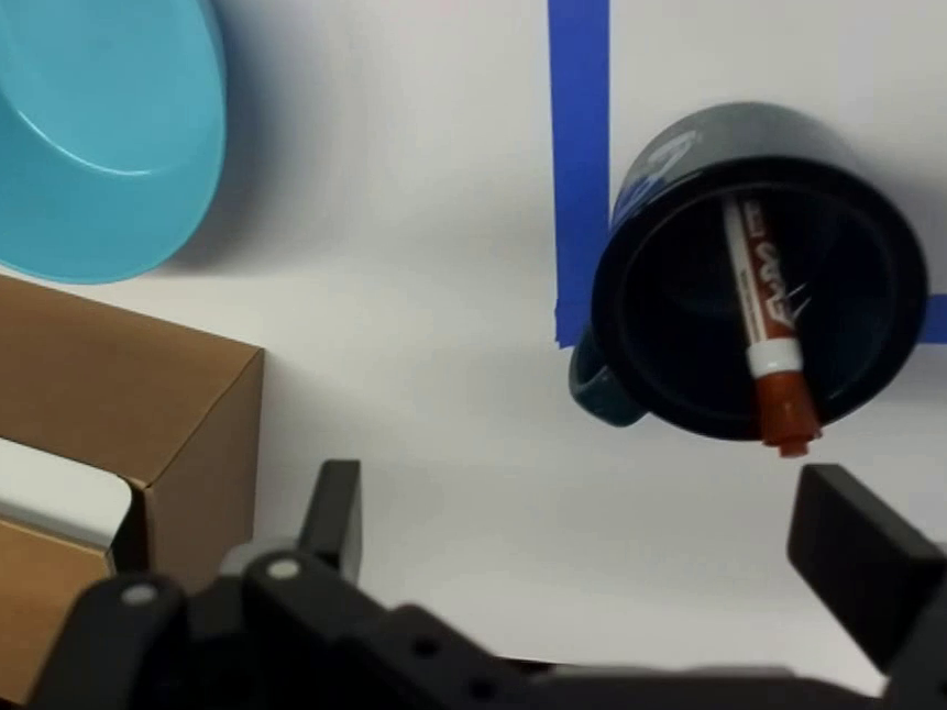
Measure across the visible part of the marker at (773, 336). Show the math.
True size ≈ 9.3 cm
Edges: (750, 200), (795, 457)
Apparent size = √((795 - 750)² + (457 - 200)²) = 261 px
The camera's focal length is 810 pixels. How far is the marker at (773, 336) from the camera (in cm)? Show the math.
Depth = focal length · true size / apparent size = 810 · 9.3 / 261 = 28.9 cm
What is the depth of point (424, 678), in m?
0.086
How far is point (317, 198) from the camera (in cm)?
38.3
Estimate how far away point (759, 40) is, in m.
0.302
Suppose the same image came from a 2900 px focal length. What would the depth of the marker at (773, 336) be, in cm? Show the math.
Depth = focal length · true size / apparent size = 2900 · 9.3 / 261 = 103.3 cm
